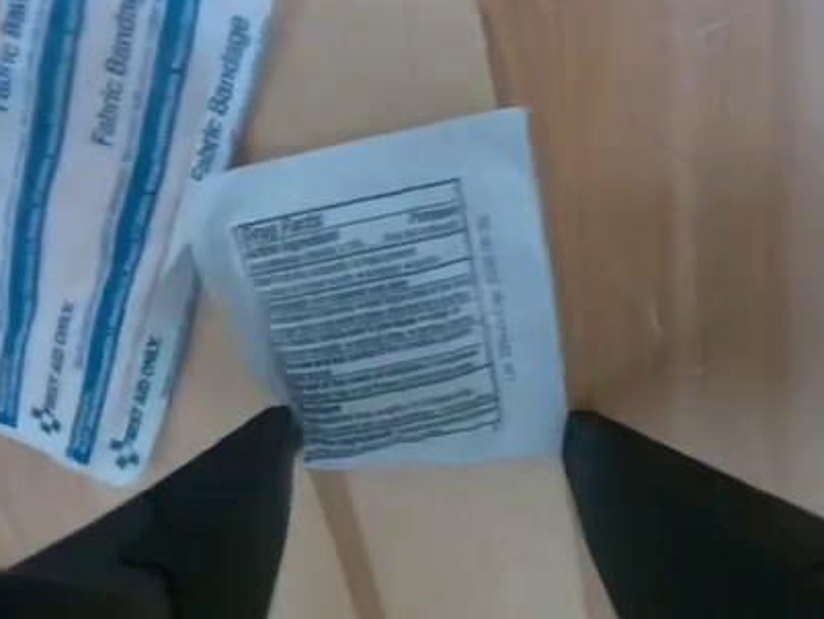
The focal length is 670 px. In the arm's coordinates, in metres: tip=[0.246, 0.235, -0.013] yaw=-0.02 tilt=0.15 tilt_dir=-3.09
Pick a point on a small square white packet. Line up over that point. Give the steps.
Small square white packet: pixel (390, 300)
Spot straight below the gripper: (435, 433)
Gap right in the image ≈ -0.007 m
Gap up in the image ≈ 0.026 m
Image right, in the arm's axes = (cos(yaw), sin(yaw)) = (cos(-0.02), sin(-0.02)) = (1.000, -0.020)
Image up, in the arm's axes = (-sin(yaw), cos(yaw)) = (0.020, 1.000)
Move = gap right × image right + gap up × image up = -0.007 × (1.000, -0.020) + 0.026 × (0.020, 1.000) = (-0.006, 0.026) m
Target = tip + move = (0.246, 0.235) + (-0.006, 0.026) = (0.240, 0.261) m
Distance to move = √((-0.006)² + 0.026²) = 0.027 m
Lined up before the move (within 0.02 m)? 0.027 ≥ 0.02, so no
